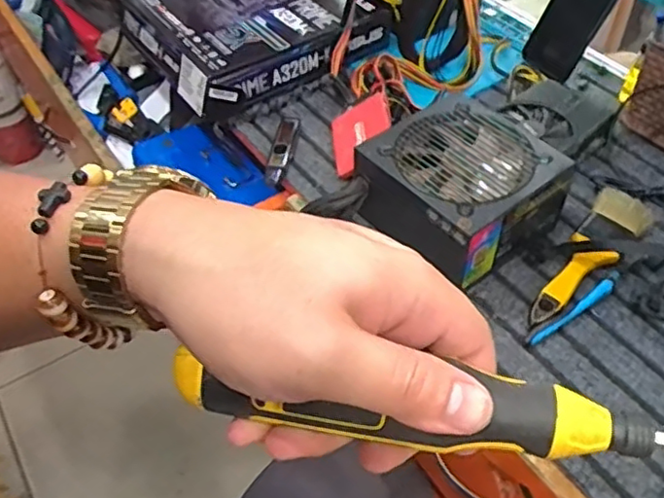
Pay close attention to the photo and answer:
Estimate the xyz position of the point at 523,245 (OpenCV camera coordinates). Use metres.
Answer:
(0.191, -0.003, 0.632)

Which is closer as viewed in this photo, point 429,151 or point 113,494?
point 429,151

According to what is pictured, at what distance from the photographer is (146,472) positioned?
4.238 ft

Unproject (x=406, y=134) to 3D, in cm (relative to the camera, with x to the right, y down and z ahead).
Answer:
(7.5, -11.4, 63.5)

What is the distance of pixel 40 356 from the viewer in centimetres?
145.6

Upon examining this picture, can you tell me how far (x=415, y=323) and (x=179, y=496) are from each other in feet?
3.89

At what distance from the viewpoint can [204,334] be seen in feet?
0.67

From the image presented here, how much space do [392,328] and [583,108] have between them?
0.58 meters

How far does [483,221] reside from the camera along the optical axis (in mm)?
540

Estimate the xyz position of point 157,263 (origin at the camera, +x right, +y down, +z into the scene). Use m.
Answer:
(-0.059, 0.005, 0.212)

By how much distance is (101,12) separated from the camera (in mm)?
1089

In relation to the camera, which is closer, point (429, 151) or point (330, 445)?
point (330, 445)

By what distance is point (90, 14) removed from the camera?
110.7 cm

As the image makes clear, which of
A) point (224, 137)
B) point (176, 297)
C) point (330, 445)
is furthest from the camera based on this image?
point (224, 137)

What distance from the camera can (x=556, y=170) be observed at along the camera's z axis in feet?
1.90

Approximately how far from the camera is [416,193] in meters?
0.57

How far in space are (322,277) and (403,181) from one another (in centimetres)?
39.0

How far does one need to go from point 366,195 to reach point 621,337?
265 mm

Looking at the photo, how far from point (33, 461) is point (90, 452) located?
0.12m

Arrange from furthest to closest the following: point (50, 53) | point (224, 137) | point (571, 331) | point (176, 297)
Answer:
point (50, 53)
point (224, 137)
point (571, 331)
point (176, 297)

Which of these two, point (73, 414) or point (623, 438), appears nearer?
point (623, 438)

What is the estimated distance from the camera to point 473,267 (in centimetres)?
57.5

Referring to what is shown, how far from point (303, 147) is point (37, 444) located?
100.6cm
